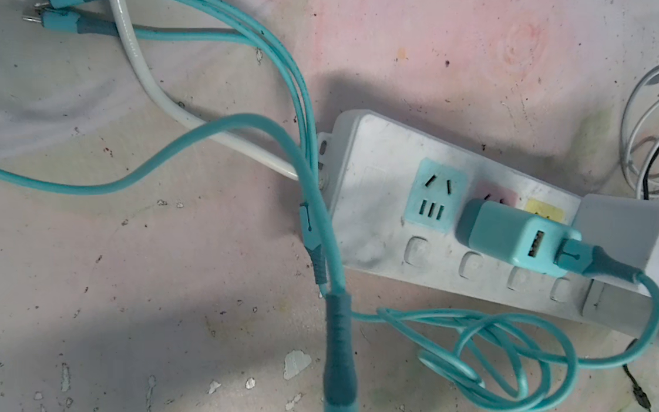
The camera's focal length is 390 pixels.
Could you estimate how far pixel (219, 72) is from the camera? I need it in inches. Number only.
Answer: 7.9
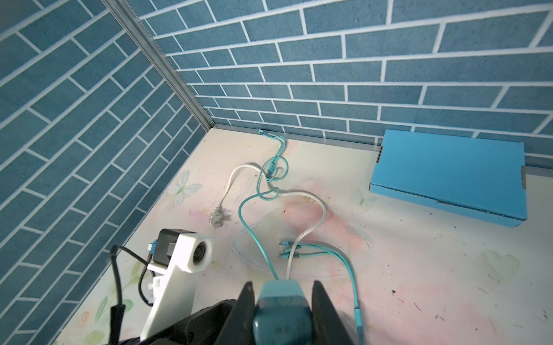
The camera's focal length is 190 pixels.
Could you estimate how far the light-blue flat box located at (449, 176) is from the camera? I need it in inches. Number only.
Answer: 12.5
